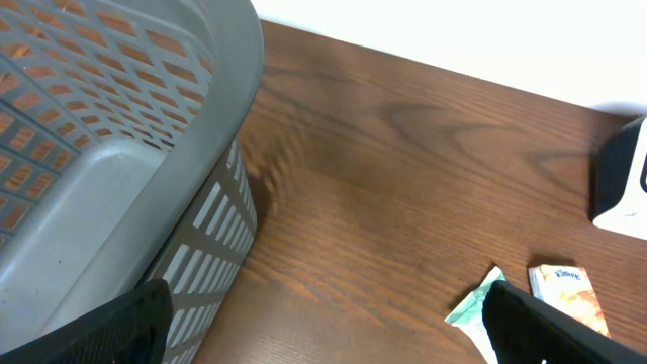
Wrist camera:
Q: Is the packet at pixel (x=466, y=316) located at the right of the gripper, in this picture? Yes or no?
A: yes
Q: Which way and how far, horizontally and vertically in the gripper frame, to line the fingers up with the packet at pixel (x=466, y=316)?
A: 0.154 meters right and 0.214 meters down
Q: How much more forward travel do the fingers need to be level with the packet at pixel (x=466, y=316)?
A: 0.183 meters
